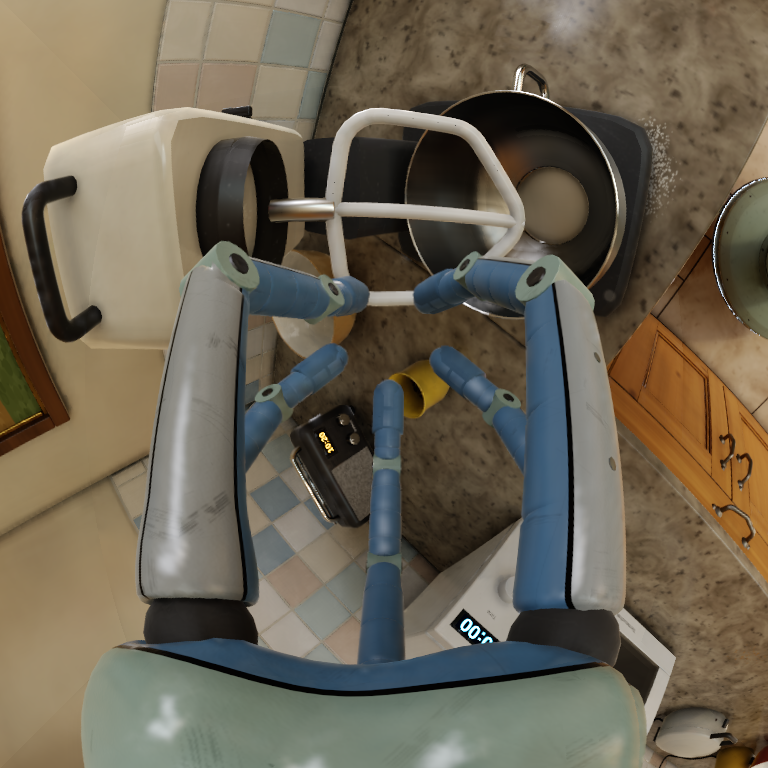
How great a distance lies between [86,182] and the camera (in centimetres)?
11.9

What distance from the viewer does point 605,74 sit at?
283 millimetres

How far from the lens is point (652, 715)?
373 millimetres

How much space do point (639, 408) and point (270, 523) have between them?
86.4 centimetres

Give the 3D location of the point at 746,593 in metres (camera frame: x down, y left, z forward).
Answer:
(0.344, -0.595, 0.351)

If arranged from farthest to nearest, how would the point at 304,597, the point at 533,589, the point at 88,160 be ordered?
the point at 304,597
the point at 88,160
the point at 533,589

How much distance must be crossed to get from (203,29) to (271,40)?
0.121 m

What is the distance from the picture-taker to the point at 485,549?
66.1 centimetres

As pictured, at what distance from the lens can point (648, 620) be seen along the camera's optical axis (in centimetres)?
50.9

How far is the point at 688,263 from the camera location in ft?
2.992

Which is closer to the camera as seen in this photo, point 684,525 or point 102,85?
point 102,85

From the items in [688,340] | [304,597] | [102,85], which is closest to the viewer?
[102,85]

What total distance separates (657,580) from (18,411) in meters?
1.204

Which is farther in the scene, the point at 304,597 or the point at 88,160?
the point at 304,597

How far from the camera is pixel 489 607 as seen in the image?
490 millimetres

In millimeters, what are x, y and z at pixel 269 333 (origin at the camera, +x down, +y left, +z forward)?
(-132, 300, 963)

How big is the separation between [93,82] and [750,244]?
4.383ft

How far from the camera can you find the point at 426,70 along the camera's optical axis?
16.71 inches

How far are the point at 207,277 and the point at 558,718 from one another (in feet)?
0.276

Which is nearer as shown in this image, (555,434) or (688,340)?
(555,434)

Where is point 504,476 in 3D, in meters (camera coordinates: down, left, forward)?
(0.165, -0.215, 0.644)

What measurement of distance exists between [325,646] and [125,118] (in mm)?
1065

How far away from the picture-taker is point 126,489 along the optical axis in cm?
80.4
